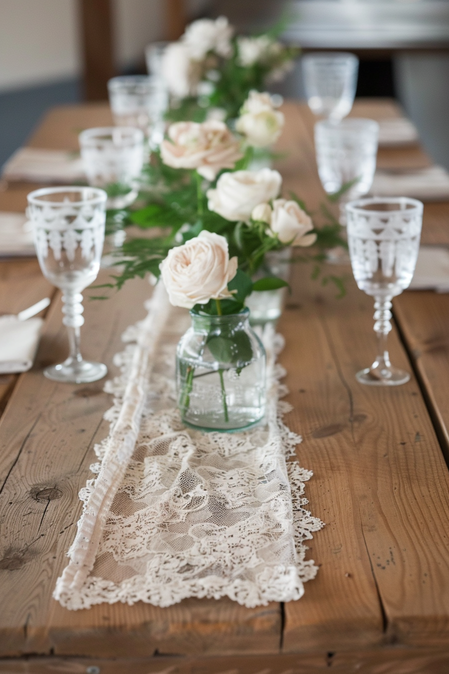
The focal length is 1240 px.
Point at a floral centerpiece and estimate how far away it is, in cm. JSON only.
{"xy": [224, 201], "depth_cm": 115.5}
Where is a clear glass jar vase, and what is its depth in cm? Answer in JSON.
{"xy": [221, 373], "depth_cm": 109.2}
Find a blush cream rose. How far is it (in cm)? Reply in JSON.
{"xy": [200, 148], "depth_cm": 122.9}
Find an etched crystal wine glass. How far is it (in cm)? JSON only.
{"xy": [70, 262], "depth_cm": 118.6}
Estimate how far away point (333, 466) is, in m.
1.051
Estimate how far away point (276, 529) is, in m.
0.965
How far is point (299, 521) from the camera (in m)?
0.978
